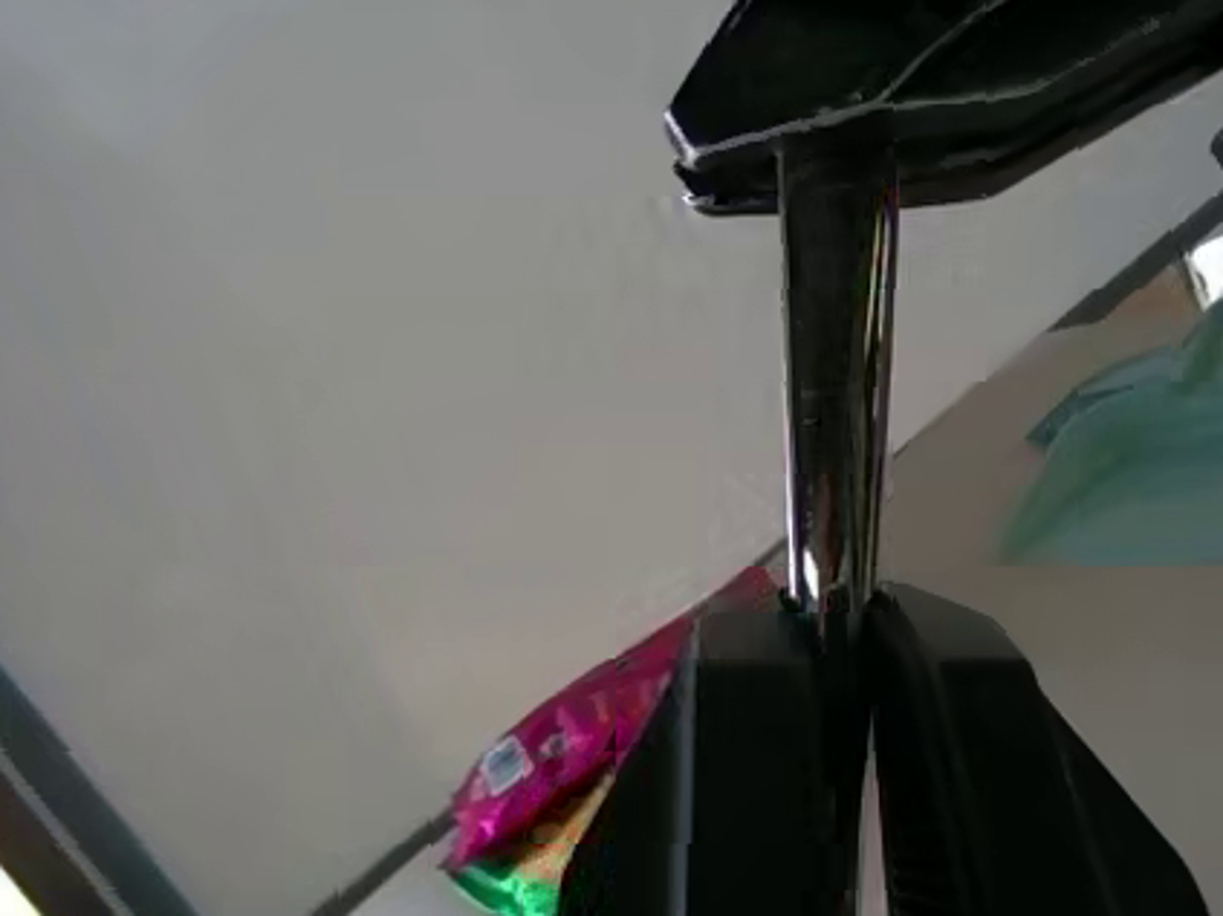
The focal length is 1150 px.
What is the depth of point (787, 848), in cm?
6.5
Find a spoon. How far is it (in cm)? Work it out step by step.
Location: (831, 345)
Endpoints: (838, 131), (838, 651)
Span in the image = 651 - 131 = 520 px
True span ≈ 4.1 cm
Depth = focal length · true span / span in the image = 1150 · 4.1 / 520 = 9.1 cm
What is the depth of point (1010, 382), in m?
0.80
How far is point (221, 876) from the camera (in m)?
0.69
